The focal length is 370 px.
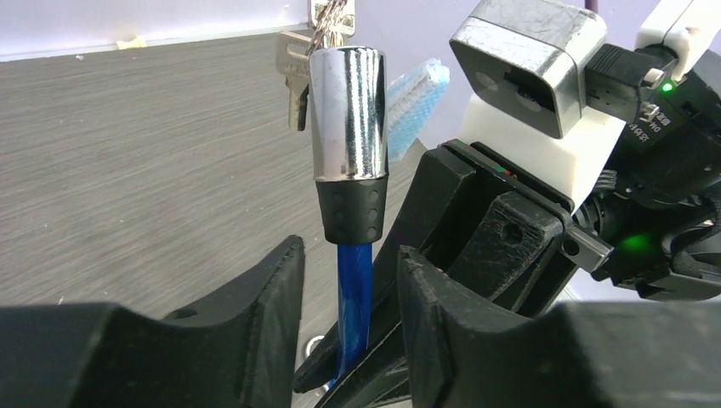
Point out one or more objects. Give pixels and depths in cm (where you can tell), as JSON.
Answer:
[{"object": "cable", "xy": [353, 297]}, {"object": "key", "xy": [293, 81], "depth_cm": 12.2}]

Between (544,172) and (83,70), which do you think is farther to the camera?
(83,70)

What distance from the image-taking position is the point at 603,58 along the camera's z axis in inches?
3.96

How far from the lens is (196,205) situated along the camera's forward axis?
0.492 meters

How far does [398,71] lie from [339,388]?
78.5 centimetres

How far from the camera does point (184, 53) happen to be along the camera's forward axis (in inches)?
24.29

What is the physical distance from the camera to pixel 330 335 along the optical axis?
6.15 inches

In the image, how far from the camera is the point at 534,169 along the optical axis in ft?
0.454

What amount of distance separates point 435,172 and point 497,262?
4.1cm

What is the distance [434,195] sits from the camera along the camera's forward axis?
144mm

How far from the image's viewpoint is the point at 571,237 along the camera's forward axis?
0.126 metres

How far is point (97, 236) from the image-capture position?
0.416m

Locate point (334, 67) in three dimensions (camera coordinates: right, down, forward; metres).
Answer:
(-0.007, -0.039, 0.104)

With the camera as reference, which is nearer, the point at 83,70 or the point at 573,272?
the point at 573,272

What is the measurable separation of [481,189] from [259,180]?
1.530 ft

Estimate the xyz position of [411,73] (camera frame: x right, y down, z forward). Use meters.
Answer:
(0.080, -0.210, 0.585)

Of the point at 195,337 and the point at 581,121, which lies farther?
the point at 581,121
